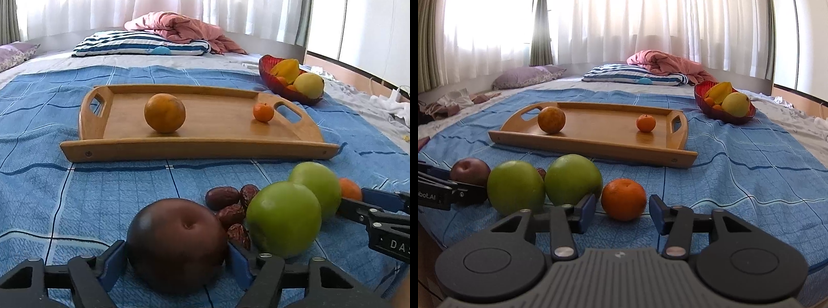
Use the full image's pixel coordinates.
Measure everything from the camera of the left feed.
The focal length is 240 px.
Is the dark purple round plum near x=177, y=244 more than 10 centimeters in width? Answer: No
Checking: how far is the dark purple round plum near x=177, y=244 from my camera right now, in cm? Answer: Looks like 12.3 centimeters.
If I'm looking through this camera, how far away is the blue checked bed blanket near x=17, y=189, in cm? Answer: It's roughly 20.5 centimeters from the lens.
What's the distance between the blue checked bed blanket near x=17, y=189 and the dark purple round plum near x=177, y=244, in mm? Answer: About 183 millimeters.
